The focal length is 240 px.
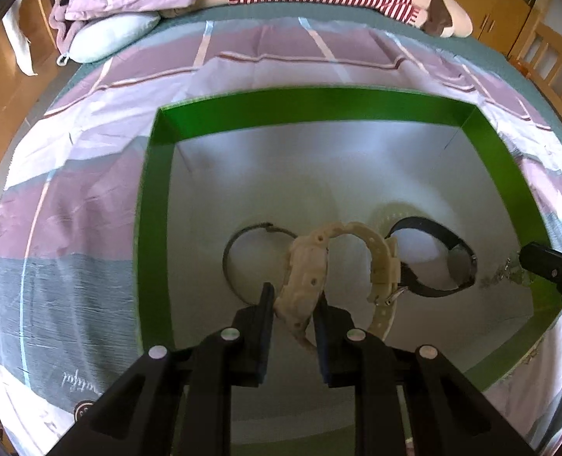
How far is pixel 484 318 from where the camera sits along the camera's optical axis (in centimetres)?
14.0

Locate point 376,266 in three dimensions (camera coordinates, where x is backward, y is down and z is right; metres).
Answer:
(-0.117, 0.020, 0.050)

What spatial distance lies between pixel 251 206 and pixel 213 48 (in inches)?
12.18

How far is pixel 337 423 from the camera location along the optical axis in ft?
0.388

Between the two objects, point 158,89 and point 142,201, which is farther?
point 158,89

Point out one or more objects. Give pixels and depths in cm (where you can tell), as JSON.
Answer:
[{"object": "pillow", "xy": [109, 32]}, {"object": "cream watch", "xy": [306, 269], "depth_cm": 9.8}, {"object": "chain", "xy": [501, 273]}, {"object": "black watch", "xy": [444, 254], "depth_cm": 16.3}, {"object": "green-walled box", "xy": [156, 214], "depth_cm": 11.8}, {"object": "thin dark bracelet", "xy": [230, 254]}]

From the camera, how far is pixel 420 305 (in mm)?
149

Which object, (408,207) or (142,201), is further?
(408,207)

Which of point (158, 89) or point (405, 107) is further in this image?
point (158, 89)

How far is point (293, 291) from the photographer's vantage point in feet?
0.316

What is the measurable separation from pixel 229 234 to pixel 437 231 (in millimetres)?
160

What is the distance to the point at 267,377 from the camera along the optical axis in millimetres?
131

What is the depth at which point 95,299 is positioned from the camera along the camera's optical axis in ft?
0.470

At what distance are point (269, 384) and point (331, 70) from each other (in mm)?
352

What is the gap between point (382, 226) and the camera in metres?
0.174

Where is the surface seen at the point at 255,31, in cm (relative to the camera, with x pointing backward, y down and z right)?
(-31.3, -34.7, -4.9)

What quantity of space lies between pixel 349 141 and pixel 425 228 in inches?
3.75

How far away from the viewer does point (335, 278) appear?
158 millimetres
